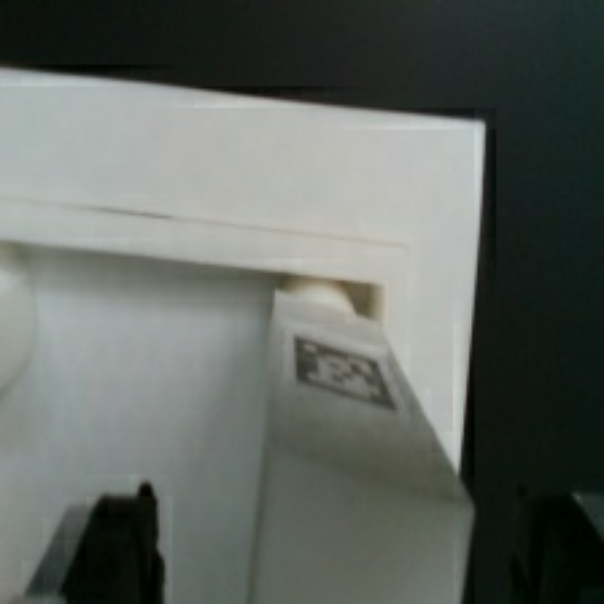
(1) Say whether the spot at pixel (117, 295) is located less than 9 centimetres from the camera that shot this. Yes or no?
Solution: no
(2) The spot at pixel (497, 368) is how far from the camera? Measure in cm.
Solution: approximately 15.6 centimetres
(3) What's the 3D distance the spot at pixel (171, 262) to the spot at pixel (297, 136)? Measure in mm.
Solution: approximately 57 millimetres
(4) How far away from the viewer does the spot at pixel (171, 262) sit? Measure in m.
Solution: approximately 0.147 metres
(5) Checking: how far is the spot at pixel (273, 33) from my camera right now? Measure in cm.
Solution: approximately 14.1 centimetres
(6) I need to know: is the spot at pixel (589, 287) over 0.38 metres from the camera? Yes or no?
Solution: no
